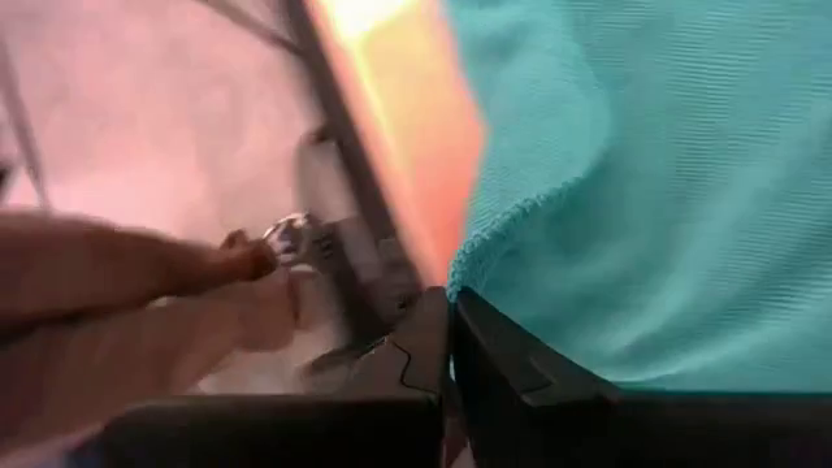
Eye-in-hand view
Prompt: in my own camera frame should I move up or down so I'm pointing straight at the towel at 611,195
Use a full sentence.
Response: In this camera frame, the fingers aim at the towel at 611,195 once they move up.

Prompt: how far is the towel at 611,195 in front of gripper along the direction its pointing
In inches, please. Use a full sentence.
Response: Along the tool axis, the towel at 611,195 sits beyond the tool tip by 1.2 in.

Prompt: L/R offset to the towel at 611,195 from the tips, in inches? Use a full sentence.
Response: With respect to the gripper tips, the lateral displacement of the towel at 611,195 is 2.0 in right.

